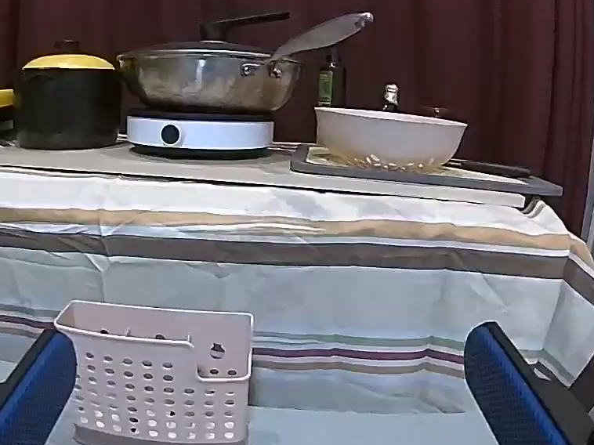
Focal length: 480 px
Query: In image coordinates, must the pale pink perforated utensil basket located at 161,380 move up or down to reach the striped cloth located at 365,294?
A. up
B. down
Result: A.
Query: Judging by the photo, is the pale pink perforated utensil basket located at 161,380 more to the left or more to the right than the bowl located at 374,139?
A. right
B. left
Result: B.
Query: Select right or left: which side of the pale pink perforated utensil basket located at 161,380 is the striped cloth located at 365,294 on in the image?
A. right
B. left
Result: A.
